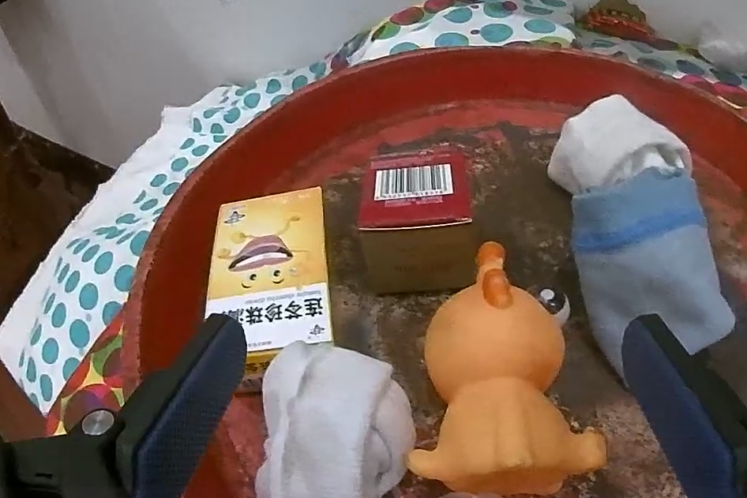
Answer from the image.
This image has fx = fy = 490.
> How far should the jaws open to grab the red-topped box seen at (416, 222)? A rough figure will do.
About 4 cm.
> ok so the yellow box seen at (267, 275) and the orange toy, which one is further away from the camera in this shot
The yellow box.
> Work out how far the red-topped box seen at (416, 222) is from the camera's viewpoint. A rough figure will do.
About 18 cm.
